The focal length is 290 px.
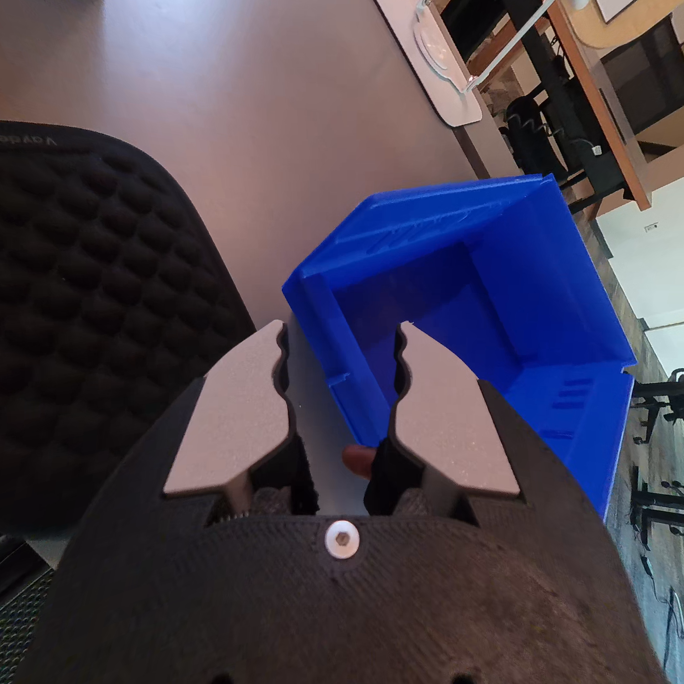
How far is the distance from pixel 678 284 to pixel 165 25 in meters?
5.23

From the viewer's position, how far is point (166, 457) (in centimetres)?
6.7

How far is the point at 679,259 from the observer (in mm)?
3295

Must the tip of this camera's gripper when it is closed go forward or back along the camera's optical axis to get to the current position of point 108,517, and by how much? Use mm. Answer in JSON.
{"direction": "back", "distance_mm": 88}

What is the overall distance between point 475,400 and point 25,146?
21.1 cm

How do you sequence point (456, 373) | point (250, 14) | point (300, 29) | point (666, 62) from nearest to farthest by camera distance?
point (456, 373), point (250, 14), point (300, 29), point (666, 62)

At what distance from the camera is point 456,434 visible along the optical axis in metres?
0.07

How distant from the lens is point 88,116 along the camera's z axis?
0.526ft

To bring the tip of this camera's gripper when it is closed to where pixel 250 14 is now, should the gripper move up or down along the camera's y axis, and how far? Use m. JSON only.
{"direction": "up", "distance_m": 0.276}

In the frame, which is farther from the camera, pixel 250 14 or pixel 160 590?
pixel 250 14

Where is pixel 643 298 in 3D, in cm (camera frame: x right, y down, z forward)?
(385.5, -55.4, 367.3)

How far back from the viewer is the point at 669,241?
3.28 meters

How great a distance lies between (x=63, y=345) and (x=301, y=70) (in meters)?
0.31

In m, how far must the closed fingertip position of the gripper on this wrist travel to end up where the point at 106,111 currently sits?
0.18

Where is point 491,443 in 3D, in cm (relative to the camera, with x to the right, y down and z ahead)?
(3.8, 2.6, 7.2)

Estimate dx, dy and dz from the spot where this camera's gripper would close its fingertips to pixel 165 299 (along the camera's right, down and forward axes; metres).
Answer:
(-0.087, -0.013, -0.001)

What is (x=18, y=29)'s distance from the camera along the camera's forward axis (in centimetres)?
15.1

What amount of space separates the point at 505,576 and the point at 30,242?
19.1 cm

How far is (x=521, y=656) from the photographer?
0.127 feet

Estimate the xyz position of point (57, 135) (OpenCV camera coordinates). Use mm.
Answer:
(-133, -97, 134)

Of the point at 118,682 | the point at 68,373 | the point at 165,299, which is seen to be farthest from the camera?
the point at 165,299

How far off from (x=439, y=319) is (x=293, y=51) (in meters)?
0.29

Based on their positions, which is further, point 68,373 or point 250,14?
point 250,14

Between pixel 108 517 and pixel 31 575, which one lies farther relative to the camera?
pixel 31 575

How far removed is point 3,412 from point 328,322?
13.3 cm

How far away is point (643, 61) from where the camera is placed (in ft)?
4.90

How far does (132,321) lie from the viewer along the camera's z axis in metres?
0.13
